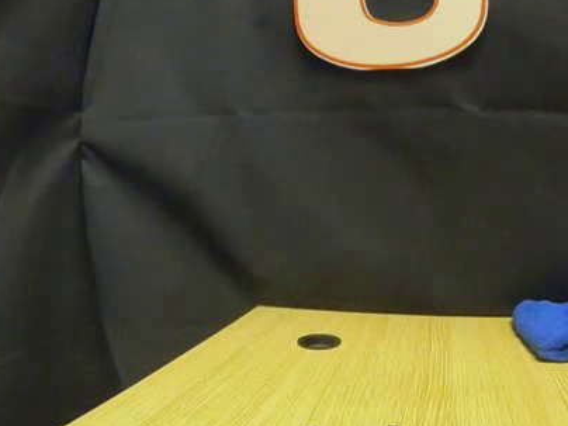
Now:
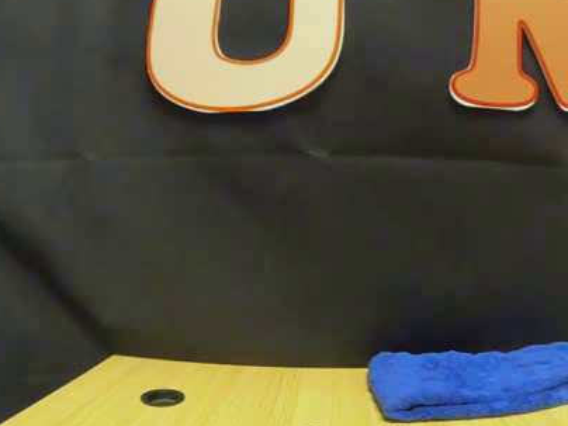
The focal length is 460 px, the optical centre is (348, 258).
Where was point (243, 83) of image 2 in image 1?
[396, 43]
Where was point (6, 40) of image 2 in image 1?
[142, 5]
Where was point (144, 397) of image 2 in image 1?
[300, 341]
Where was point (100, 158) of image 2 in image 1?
[254, 114]
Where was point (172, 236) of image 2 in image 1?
[330, 188]
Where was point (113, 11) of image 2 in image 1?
out of view
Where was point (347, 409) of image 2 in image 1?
[499, 352]
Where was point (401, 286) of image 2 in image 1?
[550, 237]
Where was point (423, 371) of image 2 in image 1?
out of view
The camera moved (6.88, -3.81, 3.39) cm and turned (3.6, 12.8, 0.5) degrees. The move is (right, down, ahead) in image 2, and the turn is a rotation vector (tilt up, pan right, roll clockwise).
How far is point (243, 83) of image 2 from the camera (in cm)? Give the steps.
In image 1: (396, 43)
Lens distortion: too large to triangulate
Estimated depth ≈ 54.5 cm
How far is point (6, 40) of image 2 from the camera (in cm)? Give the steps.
In image 1: (142, 5)
Lens distortion: too large to triangulate
Estimated depth ≈ 46.6 cm
